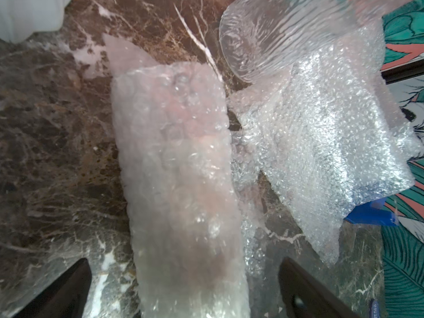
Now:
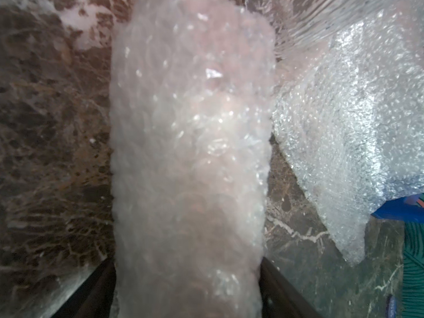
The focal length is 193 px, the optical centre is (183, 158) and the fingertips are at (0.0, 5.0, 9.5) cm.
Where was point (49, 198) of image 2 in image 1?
[60, 193]
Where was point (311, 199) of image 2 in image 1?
[285, 203]
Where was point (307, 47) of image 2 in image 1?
[273, 74]
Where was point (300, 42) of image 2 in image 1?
[264, 71]
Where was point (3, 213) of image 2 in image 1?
[24, 204]
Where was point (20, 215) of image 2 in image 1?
[37, 206]
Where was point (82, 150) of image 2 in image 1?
[87, 156]
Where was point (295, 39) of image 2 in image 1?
[260, 69]
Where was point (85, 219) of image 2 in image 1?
[88, 212]
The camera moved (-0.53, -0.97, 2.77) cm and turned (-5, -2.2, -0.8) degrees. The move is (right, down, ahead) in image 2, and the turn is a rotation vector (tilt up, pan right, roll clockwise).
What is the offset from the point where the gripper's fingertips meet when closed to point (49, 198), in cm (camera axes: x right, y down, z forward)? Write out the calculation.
Match in image 1: (60, 193)
Lens distortion: small
With the camera's turn undone = (60, 193) rotated by (5, 2.2, 0.8) degrees = (71, 174)
Shift in y = 174 - 198 = -24 px
Pixels from centre = 174 - 158 = 16 px
Depth = (focal length × move down - pixels from centre × move ahead) / shift = (193 × (-0.97) - 16 × 2.77) / (-24) = (-187.21 - 44.32) / (-24) = -231.53 / (-24) = 9.6 cm
Right of the camera = (x - centre x) × depth / focal length = (49 - 183) × 9.6 / 193 = -6.7 cm
Down from the camera = (y - centre y) × depth / focal length = (198 - 158) × 9.6 / 193 = 2.0 cm
Offset = (right, down, depth) - fingertips = (-6.7, 2.0, 9.6) - (0.0, 5.0, 9.5) = (-6.7, -3.0, 0.1) cm
Between the fingers? no
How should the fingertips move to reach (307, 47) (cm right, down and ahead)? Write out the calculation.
Match in image 1: (273, 74)
Lens distortion: small, but non-square pixels can throw off triangulation
Depth ≈ 17.6 cm
Right of the camera ≈ 11.4 cm
Down from the camera ≈ -9.5 cm
Offset = (right, down, depth) - fingertips = (11.4, -9.5, 17.6) - (0.0, 5.0, 9.5) = (11.4, -14.5, 8.1) cm
Between the fingers? no
